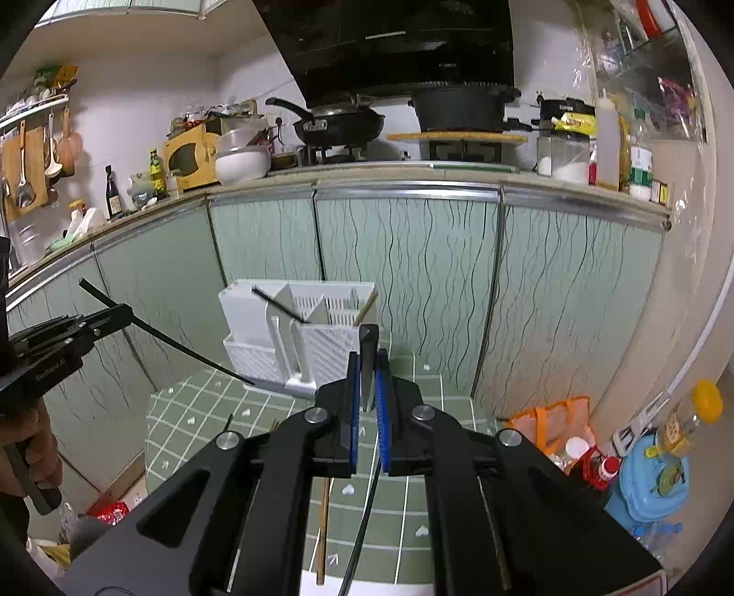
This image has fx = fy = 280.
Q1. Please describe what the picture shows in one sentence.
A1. A dark gripper is positioned over a green checked surface holding a white plastic rack and several thin sticks, with cookware on a counter behind and another handheld device at the left.

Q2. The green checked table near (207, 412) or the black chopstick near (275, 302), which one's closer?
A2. Going with the black chopstick.

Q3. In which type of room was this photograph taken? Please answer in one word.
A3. Kitchen

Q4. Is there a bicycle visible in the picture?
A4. No, there is not.

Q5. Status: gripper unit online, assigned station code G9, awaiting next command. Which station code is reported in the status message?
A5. Station code G9

